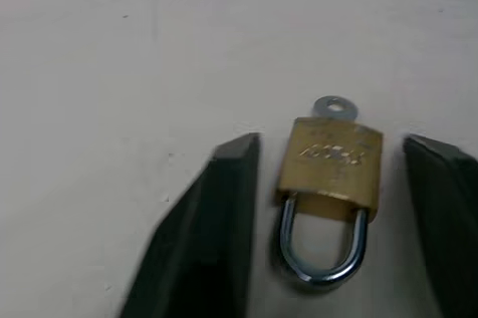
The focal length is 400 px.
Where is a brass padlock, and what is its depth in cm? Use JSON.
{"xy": [329, 177], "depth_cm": 9.1}
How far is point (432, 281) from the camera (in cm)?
8.5
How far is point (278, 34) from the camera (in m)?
0.139
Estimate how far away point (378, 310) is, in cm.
8.2
